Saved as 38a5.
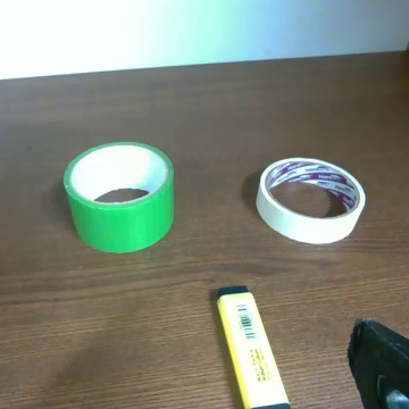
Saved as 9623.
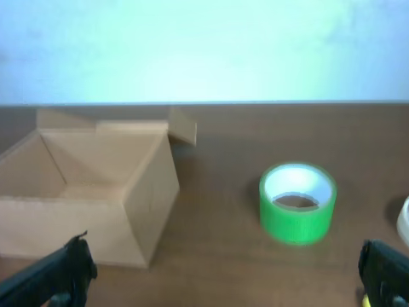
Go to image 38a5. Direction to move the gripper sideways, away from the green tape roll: right.
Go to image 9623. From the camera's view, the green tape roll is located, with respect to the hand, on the right.
